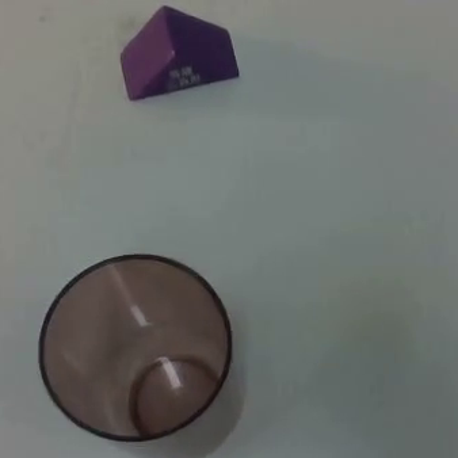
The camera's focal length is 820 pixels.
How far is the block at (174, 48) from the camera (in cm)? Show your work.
True span ≈ 5.9 cm
Edges: (120, 60), (229, 36)
Span in the image = √((229 - 120)² + (60 - 36)²) = 112 px
Distance from the camera = focal length × true span / span in the image = 820 × 5.9 / 112 = 43.2 cm
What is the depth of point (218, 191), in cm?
42.1
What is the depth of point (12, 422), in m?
0.391
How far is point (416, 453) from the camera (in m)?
0.377
